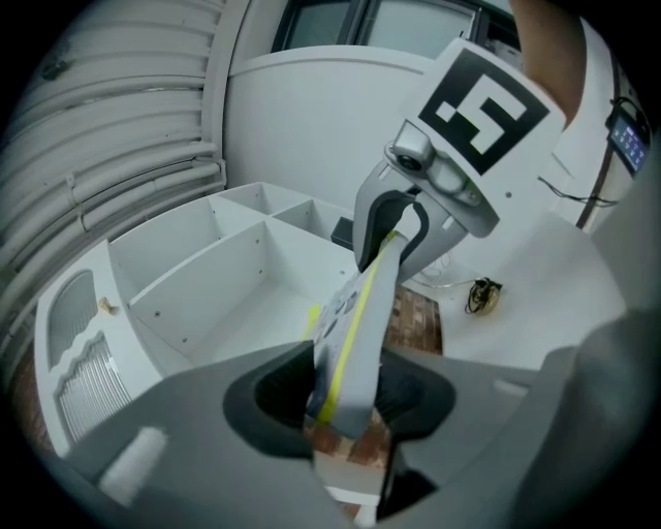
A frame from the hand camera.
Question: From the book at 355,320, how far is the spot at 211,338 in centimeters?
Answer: 48.9 centimetres

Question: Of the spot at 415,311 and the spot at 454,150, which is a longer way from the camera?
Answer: the spot at 415,311

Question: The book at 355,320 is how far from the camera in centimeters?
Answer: 9.6 centimetres

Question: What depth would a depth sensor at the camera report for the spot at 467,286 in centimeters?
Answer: 57.4 centimetres

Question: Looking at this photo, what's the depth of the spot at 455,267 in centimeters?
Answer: 55.5 centimetres

